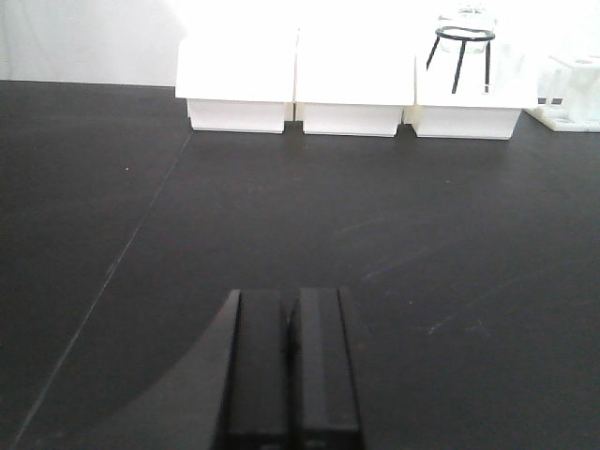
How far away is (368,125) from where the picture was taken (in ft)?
2.08

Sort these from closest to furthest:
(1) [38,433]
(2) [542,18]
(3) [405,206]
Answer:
(1) [38,433]
(3) [405,206]
(2) [542,18]

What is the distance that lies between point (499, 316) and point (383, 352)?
3.88 inches

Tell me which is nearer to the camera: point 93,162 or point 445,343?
point 445,343

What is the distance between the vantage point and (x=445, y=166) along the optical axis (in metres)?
0.57

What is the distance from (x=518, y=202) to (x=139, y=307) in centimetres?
39.3

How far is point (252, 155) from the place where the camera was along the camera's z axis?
0.58 m

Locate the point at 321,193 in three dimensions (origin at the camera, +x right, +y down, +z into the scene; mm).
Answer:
(37, -14, 498)

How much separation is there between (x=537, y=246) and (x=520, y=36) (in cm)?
49.8

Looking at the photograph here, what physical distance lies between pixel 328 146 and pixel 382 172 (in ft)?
0.32

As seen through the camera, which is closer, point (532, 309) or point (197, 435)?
point (197, 435)

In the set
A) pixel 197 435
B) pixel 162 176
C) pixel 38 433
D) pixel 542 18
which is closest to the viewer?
pixel 197 435

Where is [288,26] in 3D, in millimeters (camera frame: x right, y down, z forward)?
(2, -298, 766)

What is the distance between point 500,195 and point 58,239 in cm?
44.6

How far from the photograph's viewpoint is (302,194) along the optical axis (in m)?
0.49

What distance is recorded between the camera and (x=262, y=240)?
1.374 feet

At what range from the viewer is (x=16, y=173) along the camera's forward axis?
1.707 ft

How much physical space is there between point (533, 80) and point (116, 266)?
1.838 feet

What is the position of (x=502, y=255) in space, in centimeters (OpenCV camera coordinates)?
(19.1, 4.3, 40.8)

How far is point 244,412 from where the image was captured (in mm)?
77

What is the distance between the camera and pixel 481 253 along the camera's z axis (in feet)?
1.34

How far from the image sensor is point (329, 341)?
3.55 inches

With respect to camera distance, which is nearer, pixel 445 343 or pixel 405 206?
pixel 445 343
